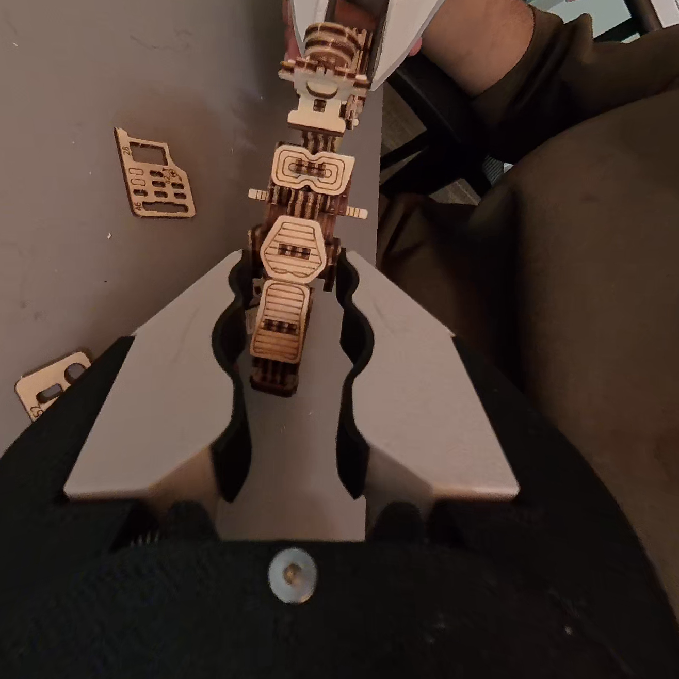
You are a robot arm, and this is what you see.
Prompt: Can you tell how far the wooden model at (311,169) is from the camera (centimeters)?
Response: Close to 12.0 centimeters.

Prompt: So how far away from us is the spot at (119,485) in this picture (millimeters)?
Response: Somewhere near 64 millimeters.

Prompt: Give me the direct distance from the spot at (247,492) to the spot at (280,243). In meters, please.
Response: 0.114 meters

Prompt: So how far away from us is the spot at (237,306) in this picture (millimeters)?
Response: Around 101 millimeters.

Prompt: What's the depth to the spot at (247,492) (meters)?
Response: Somewhere near 0.180 meters.

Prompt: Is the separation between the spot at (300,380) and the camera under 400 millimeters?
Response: yes

